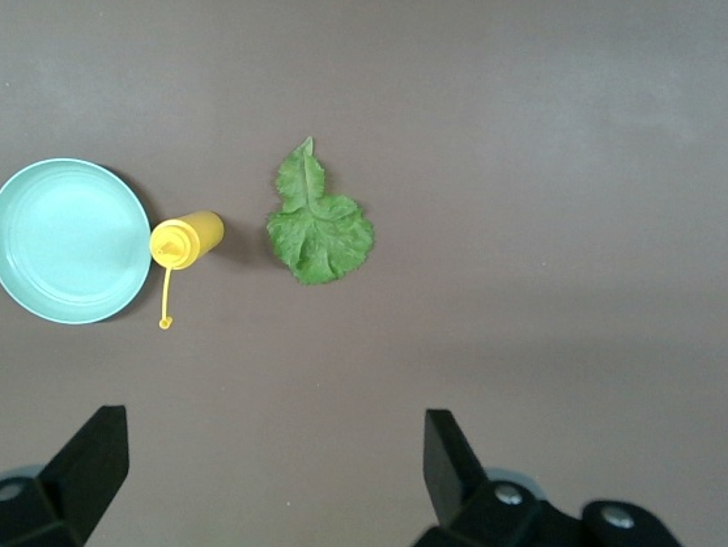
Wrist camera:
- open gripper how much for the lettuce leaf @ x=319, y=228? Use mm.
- approximately 102 mm
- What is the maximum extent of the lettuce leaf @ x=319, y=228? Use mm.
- approximately 145 mm
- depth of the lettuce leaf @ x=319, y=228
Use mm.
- approximately 599 mm
